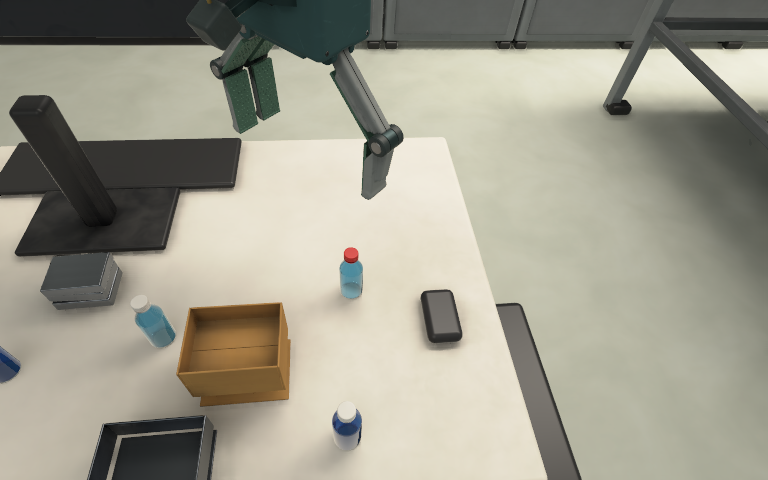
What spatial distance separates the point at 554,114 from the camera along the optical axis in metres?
2.49

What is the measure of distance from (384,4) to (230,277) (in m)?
2.39

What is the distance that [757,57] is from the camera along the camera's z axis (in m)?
3.05

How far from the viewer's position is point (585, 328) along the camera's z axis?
1636mm

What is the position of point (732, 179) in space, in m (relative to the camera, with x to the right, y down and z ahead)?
(1.717, -0.298, 2.217)

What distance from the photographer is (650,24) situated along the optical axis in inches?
84.86

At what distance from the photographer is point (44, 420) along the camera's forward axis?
25.31 inches

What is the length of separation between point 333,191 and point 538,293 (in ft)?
3.53

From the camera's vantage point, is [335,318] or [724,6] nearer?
[335,318]

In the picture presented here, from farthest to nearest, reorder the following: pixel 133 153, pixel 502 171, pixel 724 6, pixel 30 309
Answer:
pixel 724 6 > pixel 502 171 > pixel 133 153 > pixel 30 309

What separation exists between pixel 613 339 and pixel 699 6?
2.48 metres

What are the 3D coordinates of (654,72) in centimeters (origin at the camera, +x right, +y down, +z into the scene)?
(171.0, -105.9, 284.3)

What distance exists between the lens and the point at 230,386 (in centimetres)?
62.0

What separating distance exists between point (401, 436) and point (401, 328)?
176 millimetres

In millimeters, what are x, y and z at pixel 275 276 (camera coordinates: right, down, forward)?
(-198, 67, 821)

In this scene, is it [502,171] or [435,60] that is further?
[435,60]

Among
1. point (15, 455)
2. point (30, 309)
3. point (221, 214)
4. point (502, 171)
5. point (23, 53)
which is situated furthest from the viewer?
point (23, 53)

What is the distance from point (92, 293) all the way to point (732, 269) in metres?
2.21

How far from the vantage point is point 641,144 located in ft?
7.74

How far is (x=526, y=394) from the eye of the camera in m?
1.00

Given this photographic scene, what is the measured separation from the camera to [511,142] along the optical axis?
7.575 feet

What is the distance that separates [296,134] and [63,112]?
3.877 ft

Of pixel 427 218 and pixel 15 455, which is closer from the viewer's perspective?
pixel 15 455
